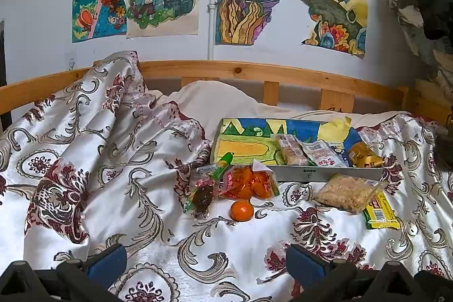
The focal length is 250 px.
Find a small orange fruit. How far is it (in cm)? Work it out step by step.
Pixel: (241, 209)
Endpoints: (230, 210), (253, 210)
Span in the image = 253 - 230 = 23 px
Physical span: about 3.4 cm
Depth = focal length * physical span / span in the image = 250 * 3.4 / 23 = 37.0 cm
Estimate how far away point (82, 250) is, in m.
0.228
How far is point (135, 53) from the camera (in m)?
0.698
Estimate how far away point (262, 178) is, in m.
0.417
